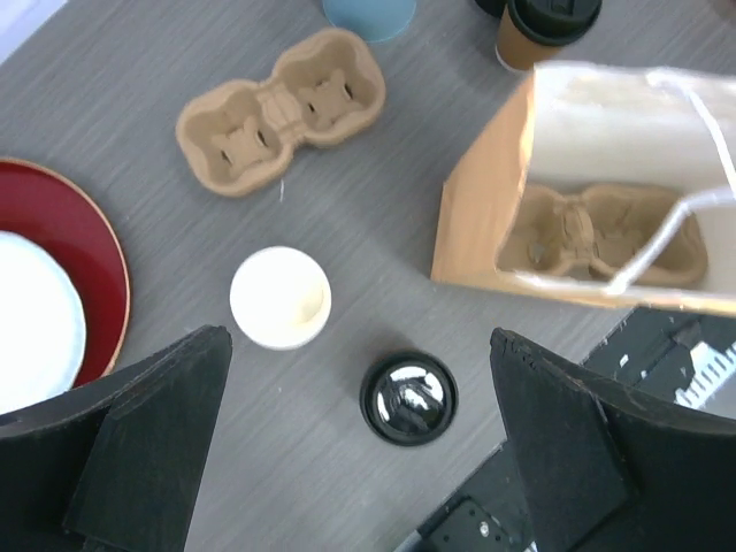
Any idea how far the surface at [646, 280] is from the surface at [383, 273]? Report lengths in centimetres.
25.3

Determine whether the surface at [497, 300] is located at a distance greater than 30 cm from the camera.
Yes

From the camera's point of view, is the surface at [519, 300] or the surface at [365, 416] farther away?
surface at [519, 300]

What's the distance from my viewpoint to the surface at [561, 248]? Report lengths in centimetres.
39.5

